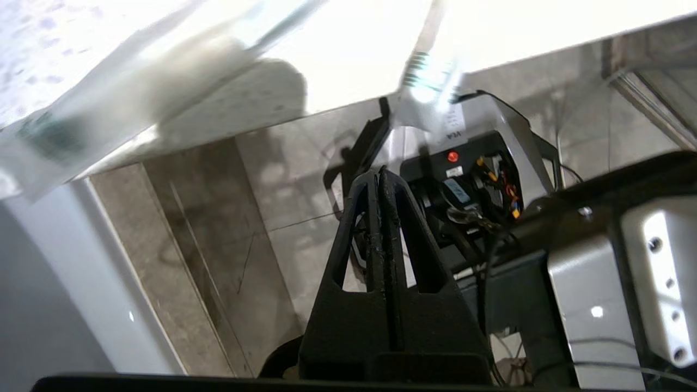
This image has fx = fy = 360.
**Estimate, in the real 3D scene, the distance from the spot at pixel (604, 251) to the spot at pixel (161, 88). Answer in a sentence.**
The estimated distance from the spot at pixel (161, 88) to the spot at pixel (604, 251) is 11.5 in.

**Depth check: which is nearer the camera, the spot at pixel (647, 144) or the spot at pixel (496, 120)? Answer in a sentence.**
Between the spot at pixel (647, 144) and the spot at pixel (496, 120), the one that comes first in depth is the spot at pixel (496, 120).

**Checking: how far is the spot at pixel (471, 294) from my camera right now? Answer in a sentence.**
The picture puts the spot at pixel (471, 294) at a depth of 10.2 in.

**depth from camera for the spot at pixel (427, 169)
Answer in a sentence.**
From the viewpoint of this photo, the spot at pixel (427, 169) is 31.8 in away.

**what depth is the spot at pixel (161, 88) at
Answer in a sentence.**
From the lens, the spot at pixel (161, 88) is about 6.2 in away.

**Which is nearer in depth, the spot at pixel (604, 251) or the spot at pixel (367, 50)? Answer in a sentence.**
Of the spot at pixel (604, 251) and the spot at pixel (367, 50), nearest the camera position is the spot at pixel (367, 50).

